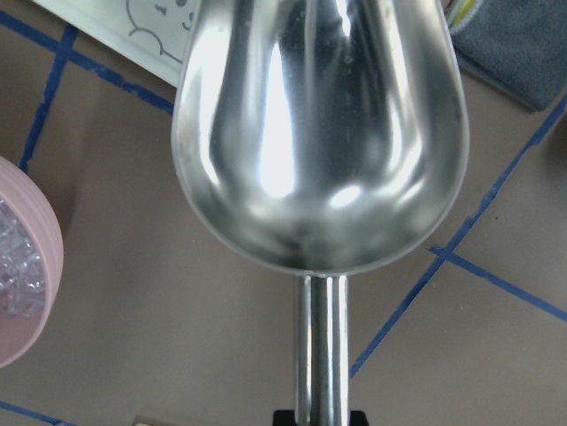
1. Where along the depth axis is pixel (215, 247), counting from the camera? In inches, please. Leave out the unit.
16.0
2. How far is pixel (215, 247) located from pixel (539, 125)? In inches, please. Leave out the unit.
12.8
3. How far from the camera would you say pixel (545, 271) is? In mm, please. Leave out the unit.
440
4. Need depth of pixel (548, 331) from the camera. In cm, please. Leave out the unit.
47.3
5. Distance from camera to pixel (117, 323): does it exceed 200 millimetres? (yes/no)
yes
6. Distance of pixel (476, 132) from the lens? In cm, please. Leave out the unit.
37.7
